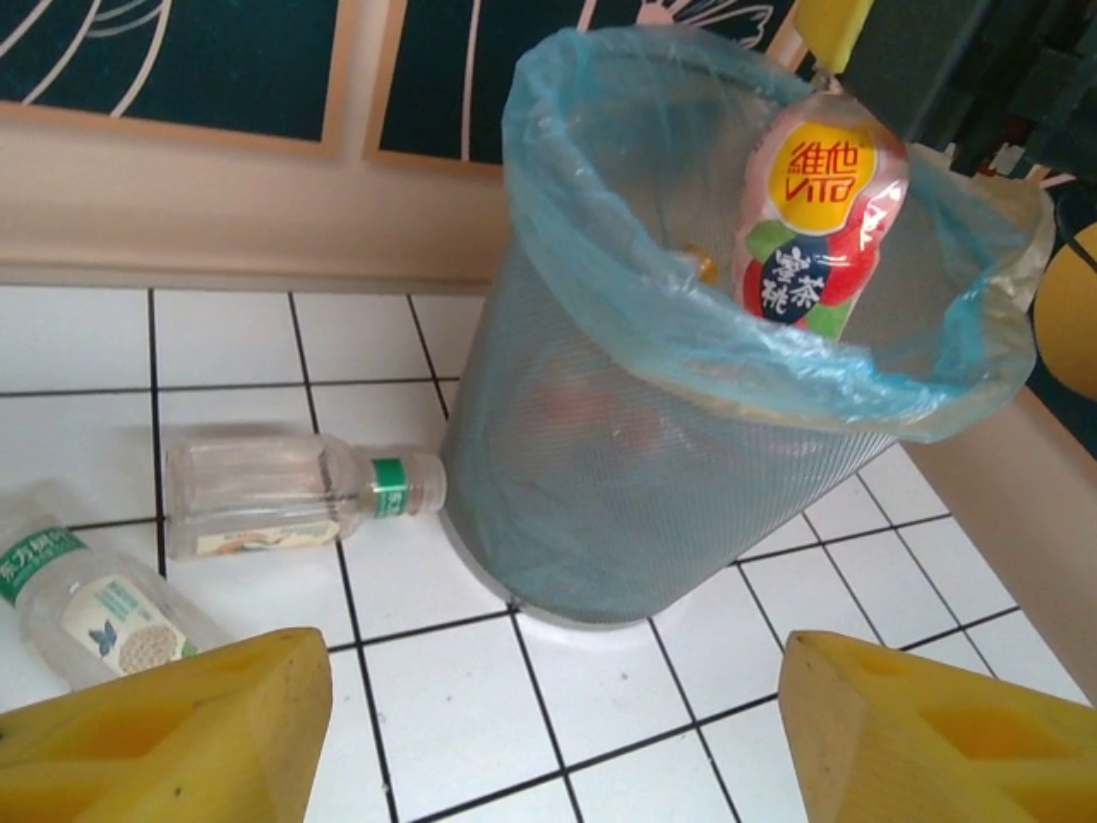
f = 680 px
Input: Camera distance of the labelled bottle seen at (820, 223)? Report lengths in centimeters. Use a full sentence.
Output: Seen from the camera, the labelled bottle seen at (820, 223) lies at a depth of 27.6 centimeters.
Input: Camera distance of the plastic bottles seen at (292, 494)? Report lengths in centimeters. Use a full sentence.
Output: Seen from the camera, the plastic bottles seen at (292, 494) lies at a depth of 38.3 centimeters.
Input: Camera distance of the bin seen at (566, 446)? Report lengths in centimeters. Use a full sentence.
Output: Seen from the camera, the bin seen at (566, 446) lies at a depth of 32.6 centimeters.
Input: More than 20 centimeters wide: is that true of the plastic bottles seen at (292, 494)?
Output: No.
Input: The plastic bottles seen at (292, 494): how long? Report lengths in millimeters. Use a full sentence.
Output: Taking its longest dimension, the plastic bottles seen at (292, 494) measures about 160 millimeters.
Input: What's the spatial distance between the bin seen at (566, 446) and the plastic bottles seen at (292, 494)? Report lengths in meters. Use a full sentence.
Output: The bin seen at (566, 446) and the plastic bottles seen at (292, 494) are 0.166 meters apart.
